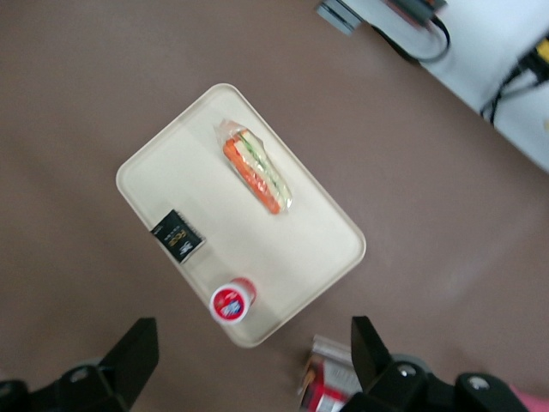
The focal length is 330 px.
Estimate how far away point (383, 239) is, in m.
0.53
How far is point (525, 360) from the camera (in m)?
0.50
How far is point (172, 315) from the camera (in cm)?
55.2
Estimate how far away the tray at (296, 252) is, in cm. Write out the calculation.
Real size ≈ 38.5 cm
Opposite edges: (165, 128), (310, 302)
Size in the image = sqrt((310 - 165)^2 + (302 - 128)^2) = 226 px
Depth = focal length * real size / size in the image = 330 * 38.5 / 226 = 56.2 cm
